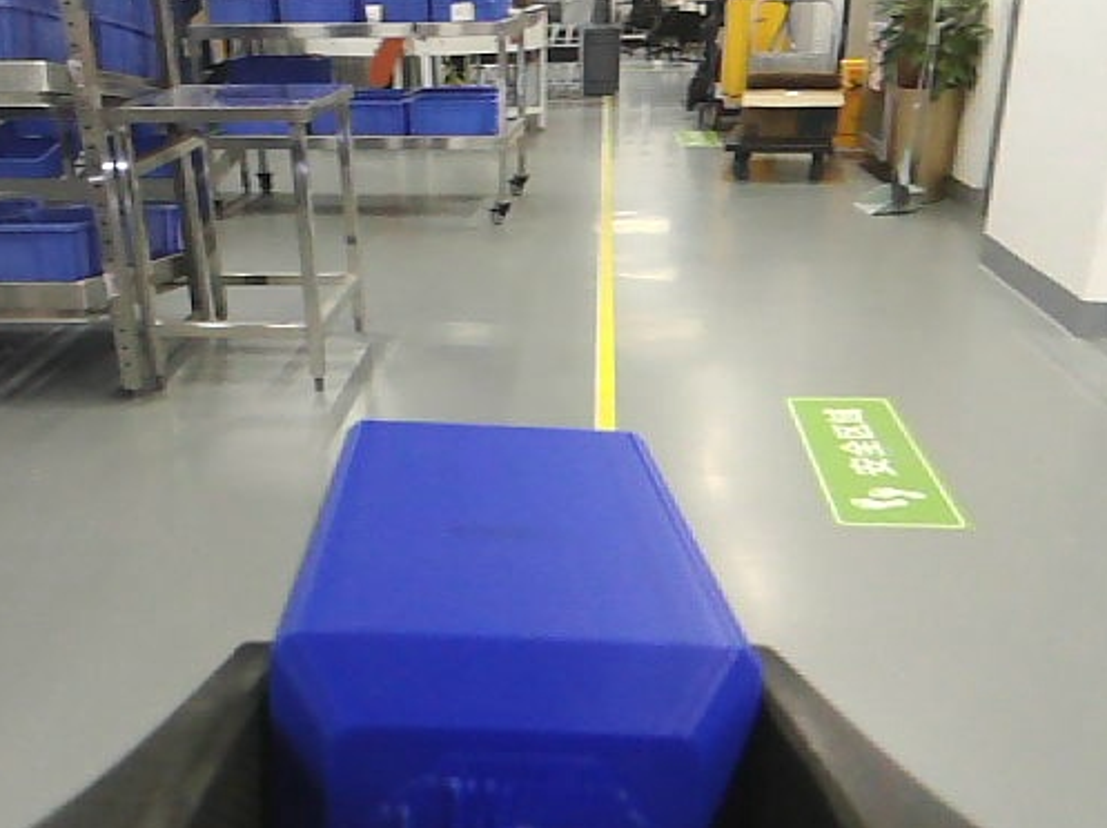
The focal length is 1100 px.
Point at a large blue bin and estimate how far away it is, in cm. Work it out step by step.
Position in the image: (515, 664)
Edges: (272, 721), (751, 721)
Apparent size = 751 − 272 = 479 px
Actual size ≈ 4.5 cm
Depth = focal length × actual size / apparent size = 1100 × 4.5 / 479 = 10.3 cm
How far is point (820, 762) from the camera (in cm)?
9.3
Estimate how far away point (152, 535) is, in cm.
234.2
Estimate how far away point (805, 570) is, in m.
2.161
